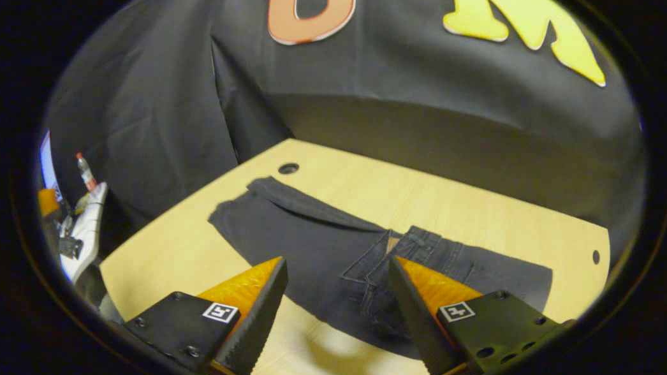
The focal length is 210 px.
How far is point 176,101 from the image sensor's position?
0.55 meters

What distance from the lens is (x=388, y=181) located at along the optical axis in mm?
436

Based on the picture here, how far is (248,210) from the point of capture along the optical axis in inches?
14.24

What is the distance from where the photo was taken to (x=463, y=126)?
308 millimetres

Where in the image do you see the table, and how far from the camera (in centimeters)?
(459, 205), 34.7 centimeters

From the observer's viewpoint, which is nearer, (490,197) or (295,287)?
(295,287)

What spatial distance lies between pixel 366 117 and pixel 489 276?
1.375ft

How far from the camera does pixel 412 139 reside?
15.88 inches

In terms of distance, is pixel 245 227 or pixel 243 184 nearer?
pixel 245 227

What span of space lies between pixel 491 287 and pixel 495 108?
31.9 cm

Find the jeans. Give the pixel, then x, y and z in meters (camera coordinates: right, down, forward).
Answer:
(286, 234), at (-0.074, 0.084, 0.311)

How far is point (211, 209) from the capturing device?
0.38 metres

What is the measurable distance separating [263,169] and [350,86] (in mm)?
317

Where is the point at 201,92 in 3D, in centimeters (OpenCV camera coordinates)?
(-45.3, -36.0, 52.2)

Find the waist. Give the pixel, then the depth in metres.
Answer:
(404, 250), 0.248 metres

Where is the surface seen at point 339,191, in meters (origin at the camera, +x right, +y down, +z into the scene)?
(0.012, 0.008, 0.421)

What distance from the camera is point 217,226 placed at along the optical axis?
33.8 centimetres

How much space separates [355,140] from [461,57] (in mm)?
342

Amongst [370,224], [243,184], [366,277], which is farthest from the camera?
[243,184]

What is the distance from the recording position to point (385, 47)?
29.7 centimetres
